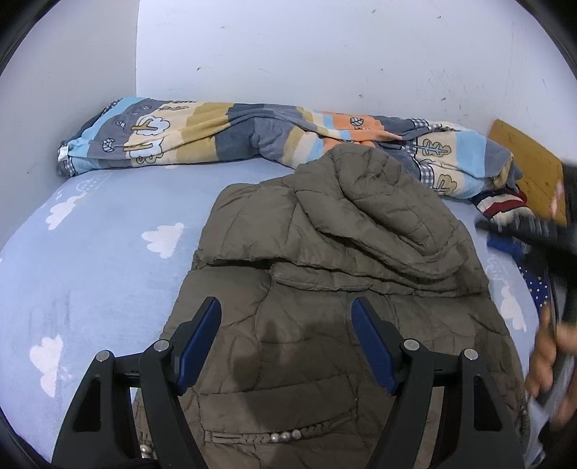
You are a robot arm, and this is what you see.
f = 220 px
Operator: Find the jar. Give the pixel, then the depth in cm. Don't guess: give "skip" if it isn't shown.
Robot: skip
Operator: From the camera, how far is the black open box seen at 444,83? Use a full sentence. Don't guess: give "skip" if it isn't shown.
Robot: skip
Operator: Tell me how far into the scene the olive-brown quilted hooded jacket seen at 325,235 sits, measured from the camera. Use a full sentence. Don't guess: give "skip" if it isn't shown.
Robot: Seen from the camera, the olive-brown quilted hooded jacket seen at 325,235 lies at a depth of 26.8 centimeters.
